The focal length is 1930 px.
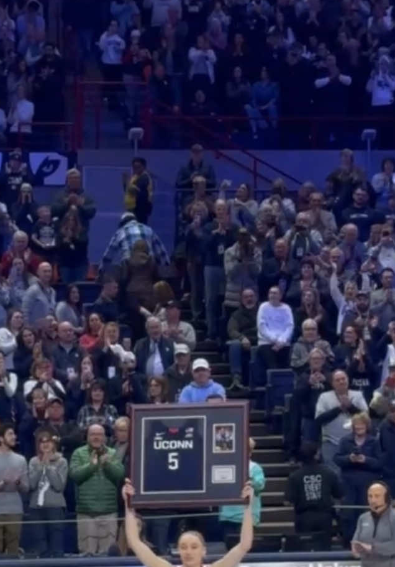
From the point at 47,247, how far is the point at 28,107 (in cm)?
411

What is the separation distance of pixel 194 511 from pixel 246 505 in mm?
6982

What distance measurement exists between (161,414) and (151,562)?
427 cm

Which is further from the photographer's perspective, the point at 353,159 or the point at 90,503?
the point at 353,159

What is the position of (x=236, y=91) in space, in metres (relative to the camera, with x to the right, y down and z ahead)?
(0.62, -3.04, 30.71)

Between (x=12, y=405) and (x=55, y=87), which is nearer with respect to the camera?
(x=12, y=405)

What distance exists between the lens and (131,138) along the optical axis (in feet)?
97.2

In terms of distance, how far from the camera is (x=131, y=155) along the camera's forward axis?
29.8m

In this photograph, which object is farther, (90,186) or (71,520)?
(90,186)

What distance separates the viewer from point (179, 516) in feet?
66.5

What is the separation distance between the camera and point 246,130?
31188 millimetres

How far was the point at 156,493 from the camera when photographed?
17563 mm

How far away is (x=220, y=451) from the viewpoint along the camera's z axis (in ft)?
57.9

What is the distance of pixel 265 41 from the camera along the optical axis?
31280mm

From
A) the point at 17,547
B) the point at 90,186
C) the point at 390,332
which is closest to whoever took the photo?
the point at 17,547

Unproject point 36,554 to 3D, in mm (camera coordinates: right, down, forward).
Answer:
(-1649, 2780, 19693)

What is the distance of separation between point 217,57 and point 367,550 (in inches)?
535

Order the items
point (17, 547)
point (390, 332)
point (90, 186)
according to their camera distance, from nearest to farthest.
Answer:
point (17, 547)
point (390, 332)
point (90, 186)

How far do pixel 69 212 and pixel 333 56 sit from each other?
760 centimetres

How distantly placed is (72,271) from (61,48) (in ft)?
21.9

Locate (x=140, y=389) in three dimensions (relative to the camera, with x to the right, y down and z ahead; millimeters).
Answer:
(-665, 1240, 22513)

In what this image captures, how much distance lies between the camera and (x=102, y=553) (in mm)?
19759

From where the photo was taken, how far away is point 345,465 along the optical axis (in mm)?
21186
